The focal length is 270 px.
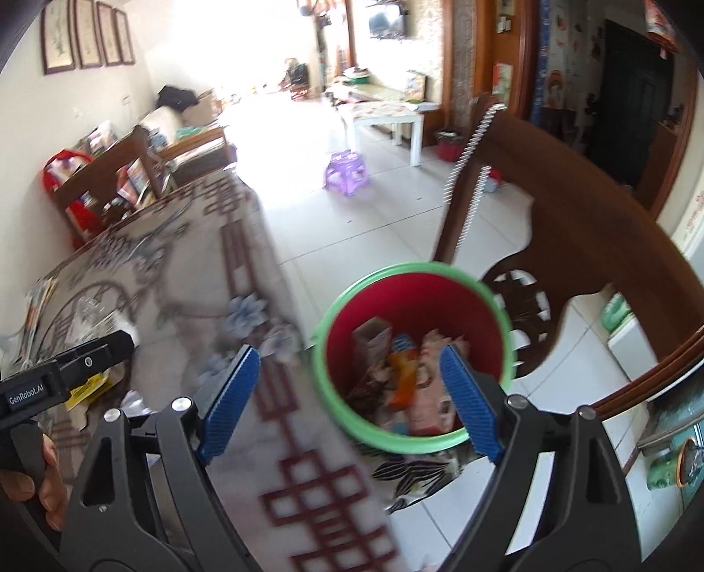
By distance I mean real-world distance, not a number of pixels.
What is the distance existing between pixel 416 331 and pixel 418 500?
33.0 cm

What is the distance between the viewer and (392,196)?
5.728 feet

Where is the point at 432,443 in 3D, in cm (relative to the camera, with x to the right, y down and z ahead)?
(7.9, 16.0, 21.4)

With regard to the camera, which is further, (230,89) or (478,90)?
(230,89)

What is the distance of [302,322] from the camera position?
1.17 metres

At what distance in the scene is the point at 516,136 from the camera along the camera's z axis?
0.26m

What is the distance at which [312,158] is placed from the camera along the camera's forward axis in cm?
225.2

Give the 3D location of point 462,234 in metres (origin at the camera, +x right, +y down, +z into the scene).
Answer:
(0.192, -0.070, 0.432)

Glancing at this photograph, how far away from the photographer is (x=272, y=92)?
4.10 meters

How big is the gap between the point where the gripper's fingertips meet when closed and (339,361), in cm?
24.0

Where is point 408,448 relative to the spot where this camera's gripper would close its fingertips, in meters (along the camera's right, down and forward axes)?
(0.054, 0.127, 0.086)

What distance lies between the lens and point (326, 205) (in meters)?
1.73

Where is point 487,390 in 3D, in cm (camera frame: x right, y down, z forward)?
(4.7, 3.9, 7.8)

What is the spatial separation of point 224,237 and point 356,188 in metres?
1.53

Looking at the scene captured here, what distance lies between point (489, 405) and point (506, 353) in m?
0.25

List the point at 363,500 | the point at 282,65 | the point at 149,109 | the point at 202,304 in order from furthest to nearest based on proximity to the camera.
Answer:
the point at 282,65 → the point at 149,109 → the point at 202,304 → the point at 363,500

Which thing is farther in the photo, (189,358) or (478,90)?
(478,90)

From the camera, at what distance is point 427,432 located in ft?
0.96

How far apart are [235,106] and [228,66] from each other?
84.7 cm

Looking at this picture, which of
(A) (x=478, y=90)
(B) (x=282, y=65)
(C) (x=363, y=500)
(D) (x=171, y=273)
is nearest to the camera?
(C) (x=363, y=500)

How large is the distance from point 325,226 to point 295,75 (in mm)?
3902

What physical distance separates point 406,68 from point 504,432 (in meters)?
3.12

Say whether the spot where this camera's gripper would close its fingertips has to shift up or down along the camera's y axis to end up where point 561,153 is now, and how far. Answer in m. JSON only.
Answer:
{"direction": "up", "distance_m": 0.173}

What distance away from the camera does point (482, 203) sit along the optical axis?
5.412 ft

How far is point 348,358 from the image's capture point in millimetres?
392

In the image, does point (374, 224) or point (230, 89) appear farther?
point (230, 89)

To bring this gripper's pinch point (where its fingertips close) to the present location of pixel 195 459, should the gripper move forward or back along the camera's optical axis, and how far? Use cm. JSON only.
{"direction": "back", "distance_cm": 8.0}
